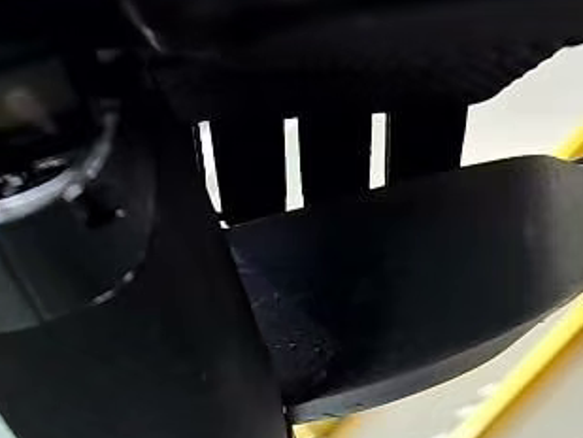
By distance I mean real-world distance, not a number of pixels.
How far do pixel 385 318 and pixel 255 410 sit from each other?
2.4 cm

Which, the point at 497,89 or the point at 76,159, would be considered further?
the point at 497,89

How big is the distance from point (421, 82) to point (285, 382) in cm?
4.6

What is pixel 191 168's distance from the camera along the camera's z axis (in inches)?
2.86

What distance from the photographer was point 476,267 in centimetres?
8.9

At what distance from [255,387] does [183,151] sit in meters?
0.03

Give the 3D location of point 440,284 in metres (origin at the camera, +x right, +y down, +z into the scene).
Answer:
(0.023, 0.010, 0.088)

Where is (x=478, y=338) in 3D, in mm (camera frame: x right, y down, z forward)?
(29, 19, 88)

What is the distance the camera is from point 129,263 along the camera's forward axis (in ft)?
0.22

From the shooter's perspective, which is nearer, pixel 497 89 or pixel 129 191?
pixel 129 191

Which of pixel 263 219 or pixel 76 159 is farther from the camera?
pixel 263 219

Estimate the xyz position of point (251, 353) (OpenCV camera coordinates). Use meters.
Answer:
(-0.006, 0.018, 0.076)

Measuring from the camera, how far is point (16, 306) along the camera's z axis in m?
0.07

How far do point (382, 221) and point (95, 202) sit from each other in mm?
46

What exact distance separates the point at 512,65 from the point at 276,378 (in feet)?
0.17

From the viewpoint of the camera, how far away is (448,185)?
96 mm

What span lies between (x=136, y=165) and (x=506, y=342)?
2.63 inches

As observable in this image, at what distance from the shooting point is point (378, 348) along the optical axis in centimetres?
8.5

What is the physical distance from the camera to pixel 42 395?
0.07 meters

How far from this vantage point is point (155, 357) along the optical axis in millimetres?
70

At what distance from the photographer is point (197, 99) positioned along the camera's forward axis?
0.08 m
